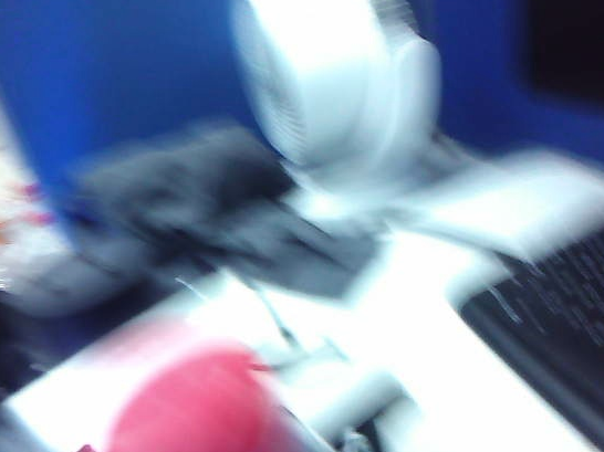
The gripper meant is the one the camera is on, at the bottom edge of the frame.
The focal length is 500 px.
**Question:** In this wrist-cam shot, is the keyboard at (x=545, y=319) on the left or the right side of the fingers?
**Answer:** Right.

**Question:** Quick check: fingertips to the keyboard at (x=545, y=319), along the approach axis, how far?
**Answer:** 8.2in.

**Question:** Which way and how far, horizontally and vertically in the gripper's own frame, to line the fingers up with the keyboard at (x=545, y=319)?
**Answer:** Right 7.5in; down 5.2in.

